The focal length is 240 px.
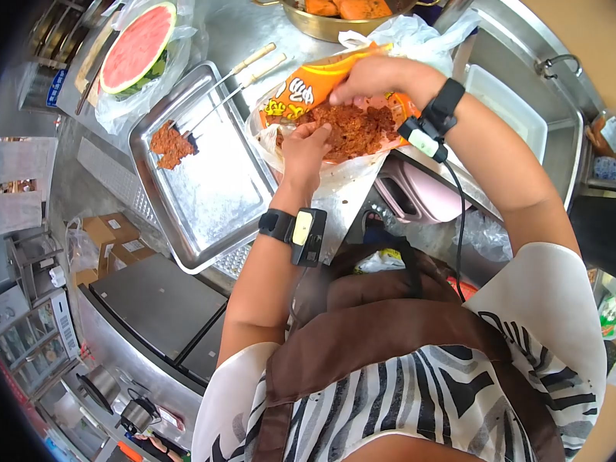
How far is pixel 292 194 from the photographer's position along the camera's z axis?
30.2 centimetres

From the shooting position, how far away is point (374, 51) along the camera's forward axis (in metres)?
0.208

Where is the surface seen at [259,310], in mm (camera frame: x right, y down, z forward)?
(-58, 93, 264)

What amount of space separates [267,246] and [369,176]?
240mm

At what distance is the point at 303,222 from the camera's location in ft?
0.914

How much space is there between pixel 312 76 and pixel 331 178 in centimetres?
17.1

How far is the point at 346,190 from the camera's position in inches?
17.44

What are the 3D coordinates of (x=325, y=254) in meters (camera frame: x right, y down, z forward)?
(0.034, 0.047, 0.475)

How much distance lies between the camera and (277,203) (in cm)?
30.7

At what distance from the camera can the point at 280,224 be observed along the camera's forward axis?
0.297 m

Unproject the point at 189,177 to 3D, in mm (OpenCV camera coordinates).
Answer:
(-272, -117, 480)

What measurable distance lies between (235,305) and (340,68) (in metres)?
0.320

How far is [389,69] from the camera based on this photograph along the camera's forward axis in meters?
0.201

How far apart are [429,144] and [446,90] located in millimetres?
77

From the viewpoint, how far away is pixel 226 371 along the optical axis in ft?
0.689

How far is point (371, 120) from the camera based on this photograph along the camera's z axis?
395 mm
